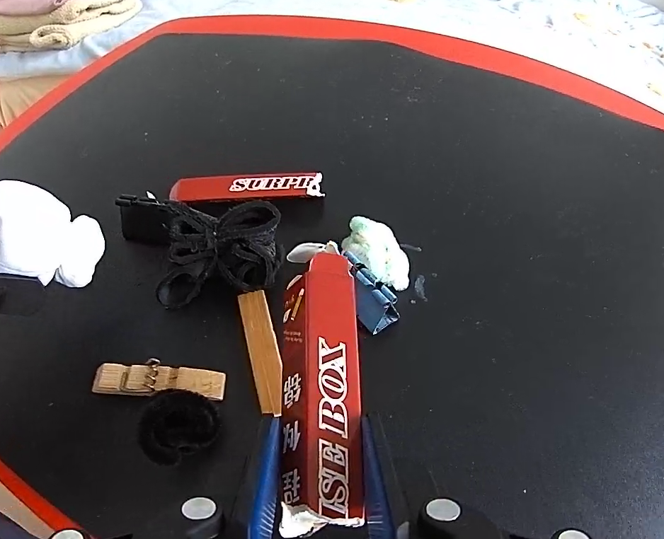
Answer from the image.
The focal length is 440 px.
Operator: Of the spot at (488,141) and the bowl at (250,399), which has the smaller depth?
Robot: The camera can't see the bowl from here.
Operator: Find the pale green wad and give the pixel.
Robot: (377,252)
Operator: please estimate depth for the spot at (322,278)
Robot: around 13.6 cm
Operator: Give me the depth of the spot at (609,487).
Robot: around 13.1 cm
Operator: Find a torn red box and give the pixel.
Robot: (328,386)
